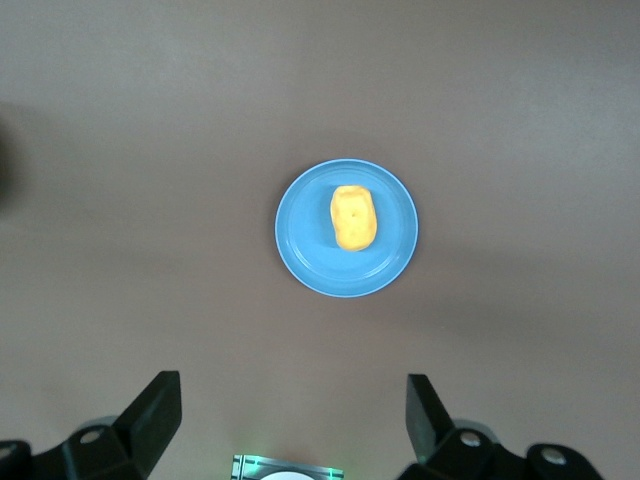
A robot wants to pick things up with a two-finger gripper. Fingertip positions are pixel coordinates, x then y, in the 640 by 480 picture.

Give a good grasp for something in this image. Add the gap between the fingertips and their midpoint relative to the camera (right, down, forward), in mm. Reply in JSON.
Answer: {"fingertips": [[324, 217], [382, 214]], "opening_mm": 79, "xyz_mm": [42, -34, 530]}

